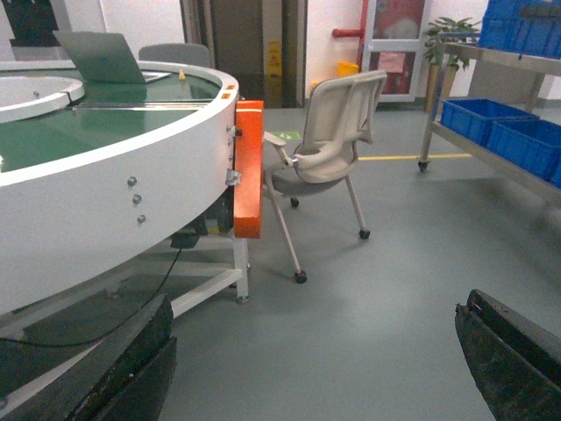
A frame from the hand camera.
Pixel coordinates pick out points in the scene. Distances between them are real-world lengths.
The spot at pixel <97, 359> lies at a distance from the spot at pixel <188, 238> of about 113.8 centimetres.
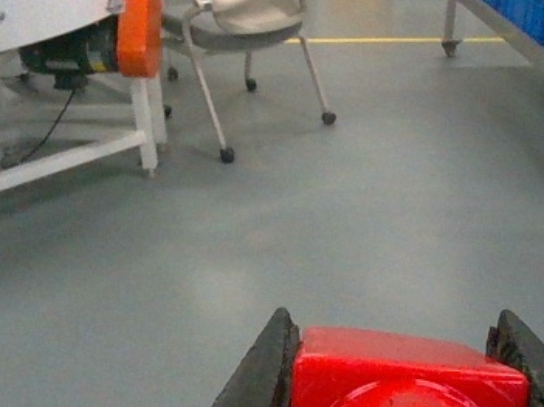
The spot at pixel <329, 339> lies at a distance from the spot at pixel <205, 3> of about 208.3 centimetres.
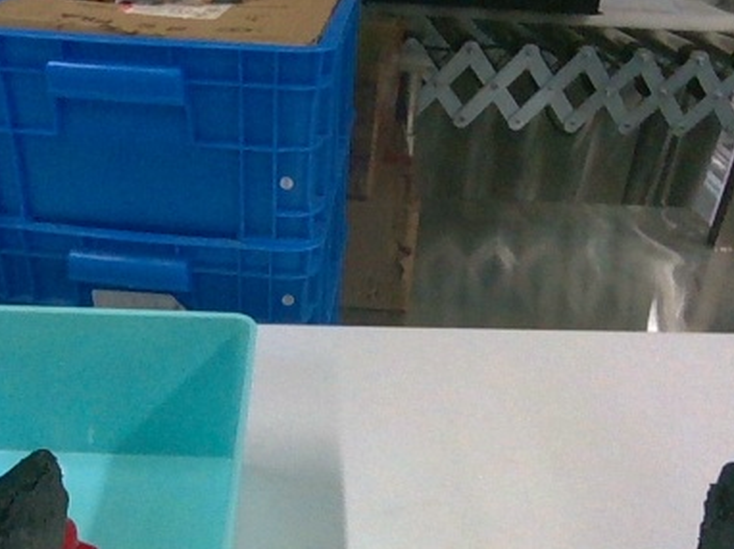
The spot at pixel <494, 62> lies at a distance from the spot at pixel <43, 277> of about 110.6 centimetres.
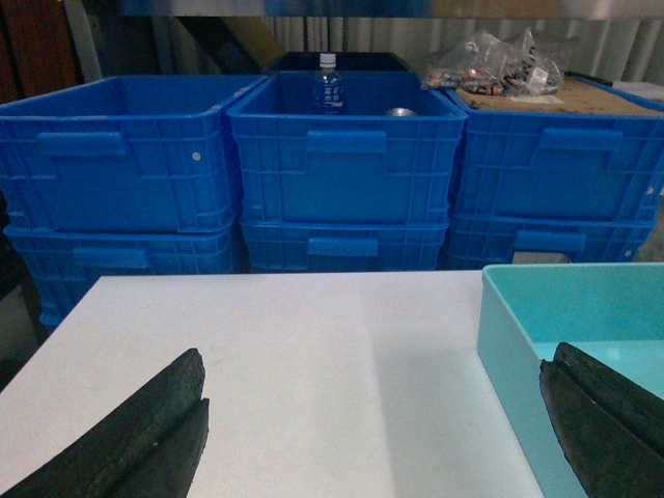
The spot at pixel <246, 195> lies at a distance from the spot at pixel <161, 398> of about 54.3 centimetres.
